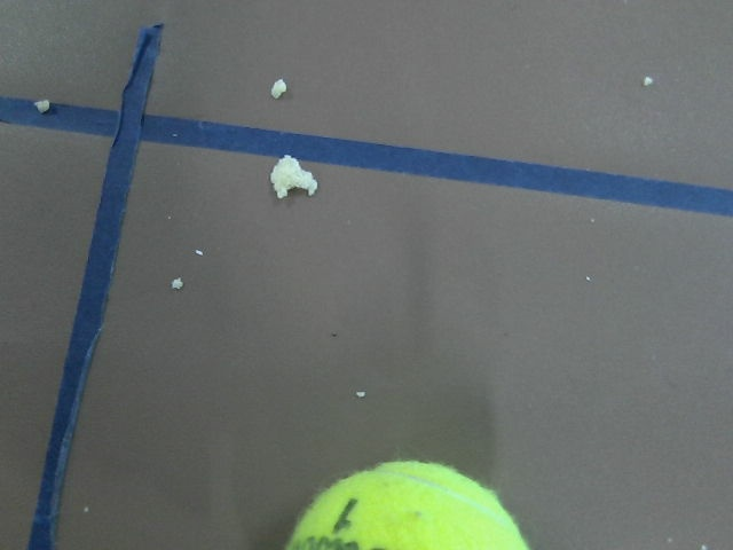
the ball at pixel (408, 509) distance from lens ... 13.9 centimeters
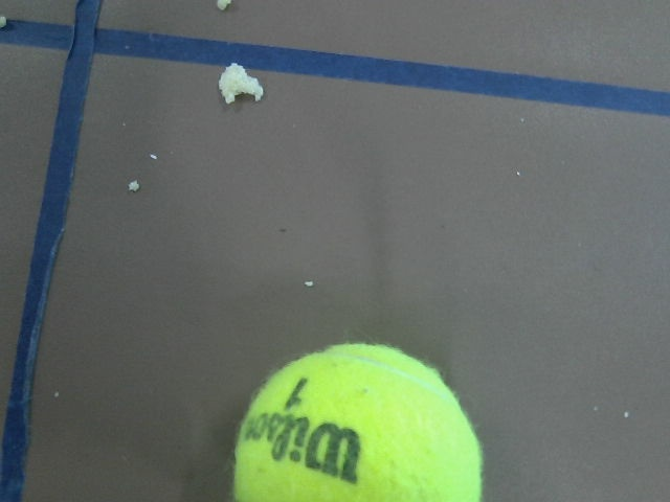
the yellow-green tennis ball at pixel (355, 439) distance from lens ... 11.6 centimeters
